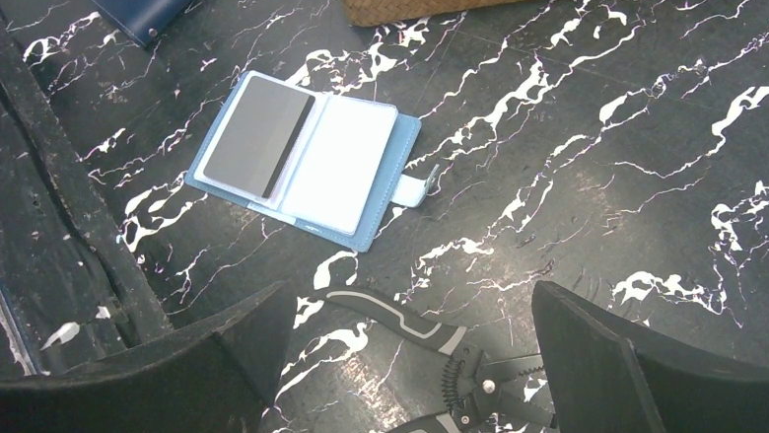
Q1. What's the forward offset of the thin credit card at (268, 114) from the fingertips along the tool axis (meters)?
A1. Looks like 0.190 m.

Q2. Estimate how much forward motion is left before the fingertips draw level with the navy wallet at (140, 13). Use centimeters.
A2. 29.2 cm ahead.

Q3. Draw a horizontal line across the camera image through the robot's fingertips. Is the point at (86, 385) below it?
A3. Yes.

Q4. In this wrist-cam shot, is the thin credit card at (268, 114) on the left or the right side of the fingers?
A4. I'm going with left.

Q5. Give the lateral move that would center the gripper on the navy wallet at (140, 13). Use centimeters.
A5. Around 22.3 cm to the left.

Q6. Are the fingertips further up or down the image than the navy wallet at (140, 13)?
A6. The fingertips are further down in the image.

